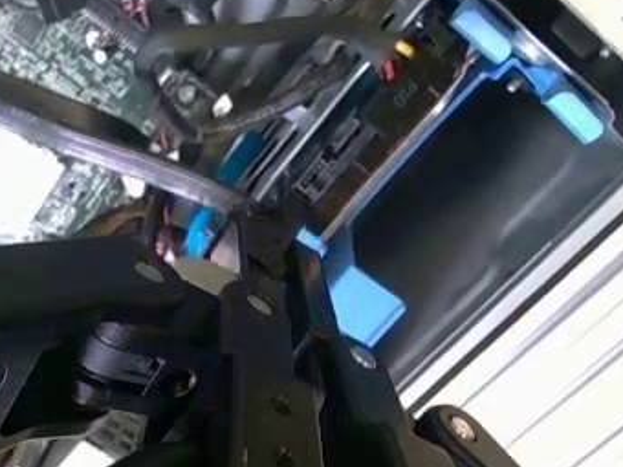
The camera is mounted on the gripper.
Operator: The blue carrier at (367, 304) is less than 10 centimetres from camera, true? Yes or no?
Robot: No.
Operator: Pixel (70, 112) is less than 10 centimetres from camera, true? Yes or no?
Robot: No.
Operator: Pixel (378, 174) is less than 40 centimetres from camera, true? Yes or no?
Robot: Yes.
Operator: Pixel (601, 169) is less than 40 centimetres from camera, true? Yes or no?
Robot: Yes.
